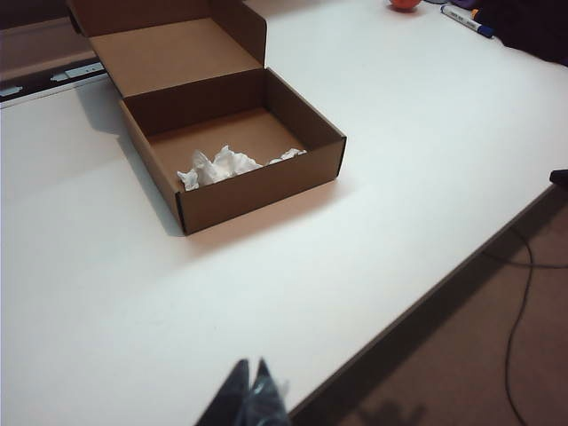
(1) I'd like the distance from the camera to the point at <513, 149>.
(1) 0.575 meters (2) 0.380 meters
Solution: (1)
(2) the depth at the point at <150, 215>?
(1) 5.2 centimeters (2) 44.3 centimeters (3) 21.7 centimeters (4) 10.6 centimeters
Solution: (2)
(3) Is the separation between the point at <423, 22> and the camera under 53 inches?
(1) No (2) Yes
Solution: (2)
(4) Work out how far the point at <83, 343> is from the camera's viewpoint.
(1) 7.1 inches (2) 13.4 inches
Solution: (2)
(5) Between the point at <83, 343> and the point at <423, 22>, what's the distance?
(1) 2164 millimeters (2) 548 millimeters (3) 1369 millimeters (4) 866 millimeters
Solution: (4)
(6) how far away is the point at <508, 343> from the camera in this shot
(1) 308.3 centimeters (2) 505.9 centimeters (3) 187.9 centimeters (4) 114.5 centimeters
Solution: (4)
